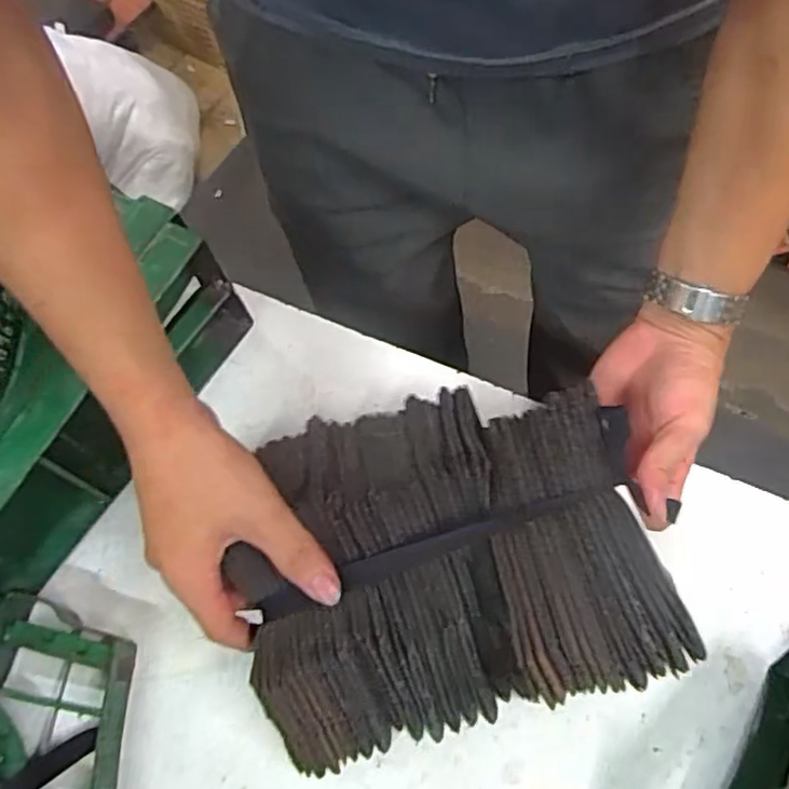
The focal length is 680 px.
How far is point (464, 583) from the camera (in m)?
0.360
